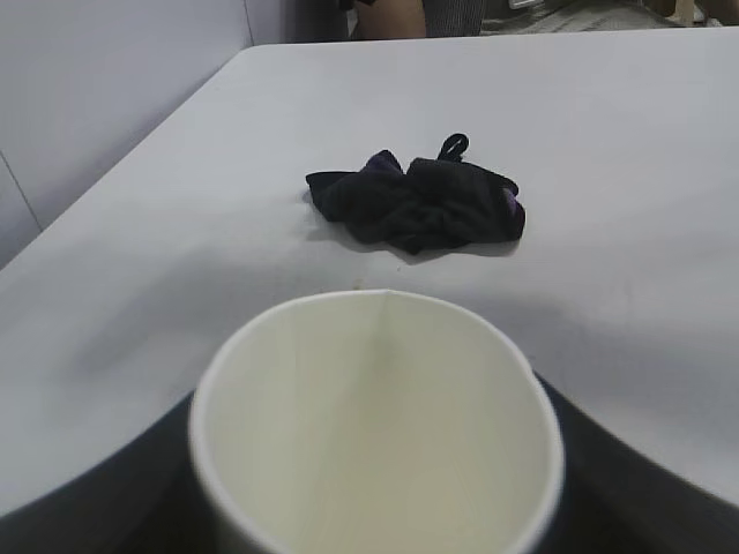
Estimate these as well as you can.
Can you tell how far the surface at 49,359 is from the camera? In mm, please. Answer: 301 millimeters.
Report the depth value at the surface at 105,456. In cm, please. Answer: 24.9 centimeters.
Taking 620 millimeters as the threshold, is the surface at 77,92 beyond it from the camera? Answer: No.
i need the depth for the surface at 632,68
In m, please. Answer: 0.513 meters.
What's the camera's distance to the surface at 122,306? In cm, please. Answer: 32.9 centimeters.
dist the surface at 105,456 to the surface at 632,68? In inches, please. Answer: 19.3 inches.
